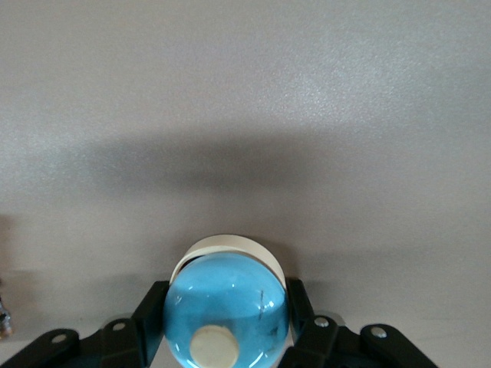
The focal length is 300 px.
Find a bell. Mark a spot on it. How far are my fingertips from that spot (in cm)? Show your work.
Where the fingertips would meet: pixel (227, 293), depth ≈ 16.4 cm
Bell: pixel (226, 306), depth ≈ 12.1 cm
Ahead = object depth - fingertip depth = 12.1 - 16.4 = -4.3 cm
Right of the fingertips ≈ 0.2 cm
Down from the fingertips ≈ -1.0 cm
Distance = sqrt(ahead^2 + right^2 + down^2) = sqrt((-4.3)^2 + 0.2^2 + (-1.0)^2) = 4.4 cm
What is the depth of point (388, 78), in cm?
13.1
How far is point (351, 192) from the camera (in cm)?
14.2
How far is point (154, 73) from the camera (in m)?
0.141
